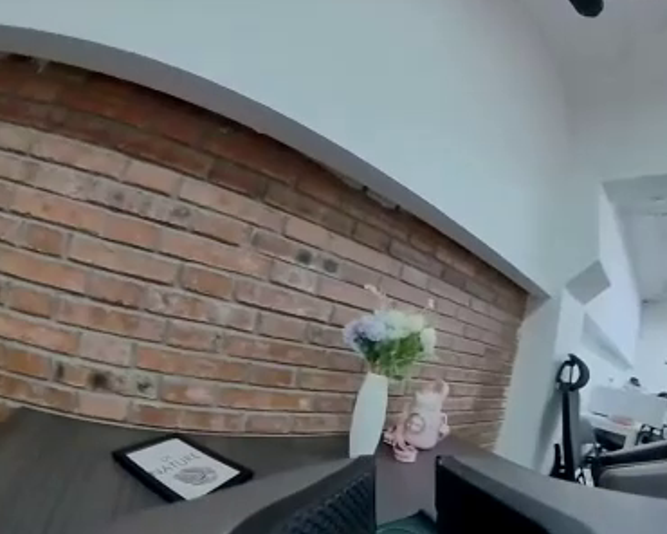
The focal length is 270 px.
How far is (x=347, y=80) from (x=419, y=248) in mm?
505

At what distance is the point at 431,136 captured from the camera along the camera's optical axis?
702mm

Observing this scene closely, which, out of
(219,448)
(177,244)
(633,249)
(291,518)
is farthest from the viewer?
(633,249)

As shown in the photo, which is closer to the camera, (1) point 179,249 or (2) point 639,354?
(1) point 179,249

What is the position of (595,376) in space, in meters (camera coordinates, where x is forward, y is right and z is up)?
(1.672, 2.479, -0.954)

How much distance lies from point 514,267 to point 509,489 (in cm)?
104.2

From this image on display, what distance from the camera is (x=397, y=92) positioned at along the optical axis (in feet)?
2.161

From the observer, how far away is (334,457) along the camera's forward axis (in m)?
0.526

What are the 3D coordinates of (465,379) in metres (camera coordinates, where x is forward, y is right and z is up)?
(0.908, 0.509, -0.434)

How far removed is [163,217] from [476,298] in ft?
3.326

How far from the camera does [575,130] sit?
1.224 metres

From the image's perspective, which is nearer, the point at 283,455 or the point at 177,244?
the point at 283,455

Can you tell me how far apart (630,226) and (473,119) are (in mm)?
3238

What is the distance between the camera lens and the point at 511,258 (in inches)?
33.82

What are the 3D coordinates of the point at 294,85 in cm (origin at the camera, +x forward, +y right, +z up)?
(54.3, -9.3, 37.1)

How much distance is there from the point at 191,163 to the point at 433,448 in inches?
37.06

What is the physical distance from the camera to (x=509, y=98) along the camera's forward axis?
0.930m

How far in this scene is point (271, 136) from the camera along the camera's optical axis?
24.20 inches

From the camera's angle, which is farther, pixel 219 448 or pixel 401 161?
pixel 401 161

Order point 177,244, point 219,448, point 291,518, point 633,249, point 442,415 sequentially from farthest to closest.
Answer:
point 633,249 → point 442,415 → point 177,244 → point 219,448 → point 291,518

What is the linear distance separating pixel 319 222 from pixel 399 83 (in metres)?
0.419

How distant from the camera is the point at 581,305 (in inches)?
43.29

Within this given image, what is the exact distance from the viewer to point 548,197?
103.7cm
